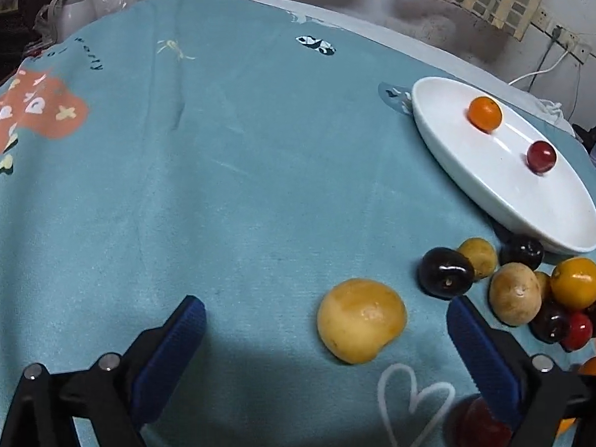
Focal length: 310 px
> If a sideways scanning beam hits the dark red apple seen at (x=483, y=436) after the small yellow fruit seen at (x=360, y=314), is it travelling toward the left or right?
right
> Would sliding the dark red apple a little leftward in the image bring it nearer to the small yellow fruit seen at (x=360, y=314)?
yes
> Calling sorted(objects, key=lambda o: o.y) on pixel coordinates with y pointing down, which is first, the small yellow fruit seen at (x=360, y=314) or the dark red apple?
the small yellow fruit
